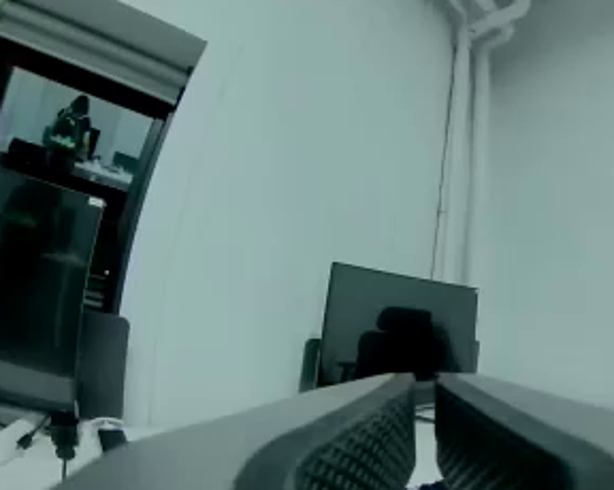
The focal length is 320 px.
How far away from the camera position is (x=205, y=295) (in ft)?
3.00

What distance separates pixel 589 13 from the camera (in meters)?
1.05

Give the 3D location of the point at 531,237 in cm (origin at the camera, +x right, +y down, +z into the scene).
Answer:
(102.7, -1.6, 124.2)

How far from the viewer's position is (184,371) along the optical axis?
875mm

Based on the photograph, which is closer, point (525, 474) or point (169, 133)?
point (525, 474)

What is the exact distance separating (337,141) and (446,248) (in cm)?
62.7

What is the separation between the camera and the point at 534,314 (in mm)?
1179

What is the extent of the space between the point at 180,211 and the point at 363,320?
1.872 feet

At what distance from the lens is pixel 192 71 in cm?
98.1

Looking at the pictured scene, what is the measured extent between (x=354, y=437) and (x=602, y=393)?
1.46 metres

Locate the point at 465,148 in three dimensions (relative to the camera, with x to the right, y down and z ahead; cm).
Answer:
(78.0, -49.3, 142.7)

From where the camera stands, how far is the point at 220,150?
947 millimetres

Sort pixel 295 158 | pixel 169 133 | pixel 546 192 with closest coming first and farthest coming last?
pixel 169 133 → pixel 295 158 → pixel 546 192

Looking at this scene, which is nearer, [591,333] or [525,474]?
[525,474]

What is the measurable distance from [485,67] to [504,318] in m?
1.47

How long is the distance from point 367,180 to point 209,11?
2.622ft

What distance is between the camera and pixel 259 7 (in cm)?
99.6

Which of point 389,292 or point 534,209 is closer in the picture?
point 389,292

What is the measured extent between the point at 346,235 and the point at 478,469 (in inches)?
41.85

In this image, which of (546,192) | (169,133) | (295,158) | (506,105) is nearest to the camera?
(169,133)

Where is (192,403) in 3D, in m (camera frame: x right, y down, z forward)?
(-0.325, 0.427, 0.876)

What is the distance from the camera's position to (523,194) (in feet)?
4.31

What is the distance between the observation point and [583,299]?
0.99m
